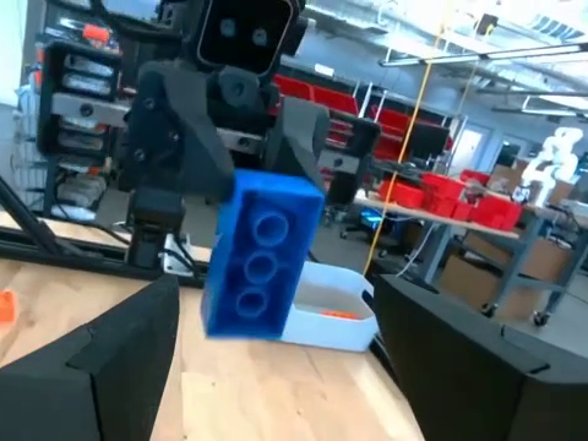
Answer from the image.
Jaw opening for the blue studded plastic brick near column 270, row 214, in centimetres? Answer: 3.5 cm
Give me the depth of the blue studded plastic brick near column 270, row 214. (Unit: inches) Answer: 5.6 in
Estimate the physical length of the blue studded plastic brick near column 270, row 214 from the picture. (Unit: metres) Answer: 0.067 m
